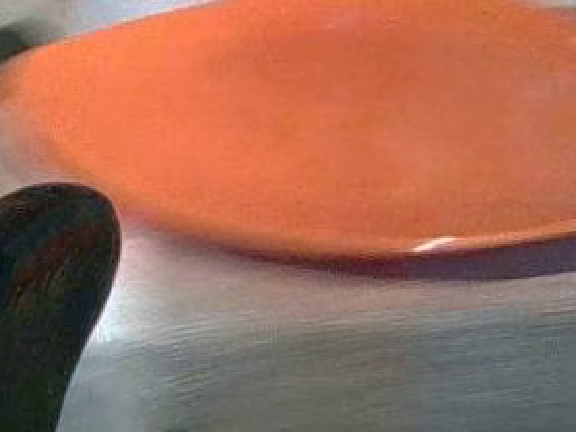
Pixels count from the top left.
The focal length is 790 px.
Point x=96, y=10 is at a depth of 38.9 cm.
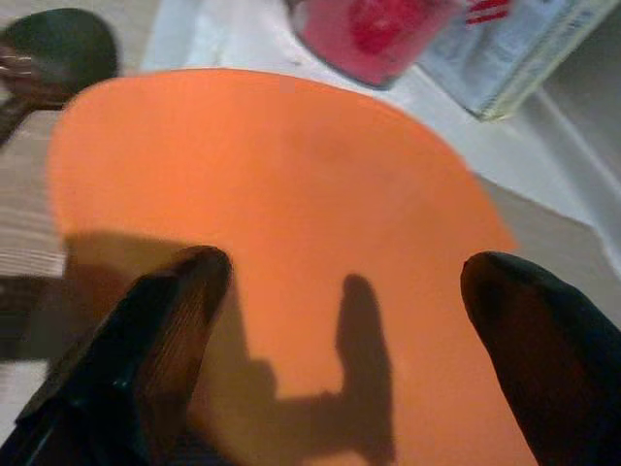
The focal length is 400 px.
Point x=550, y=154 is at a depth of 40.3 cm.
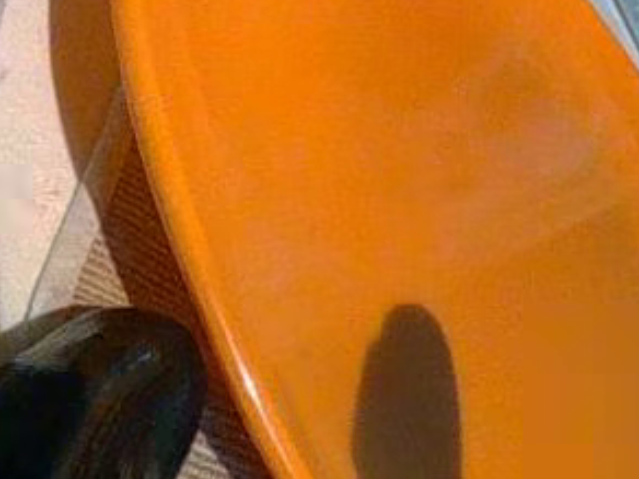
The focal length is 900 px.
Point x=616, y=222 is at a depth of 23.5 cm.
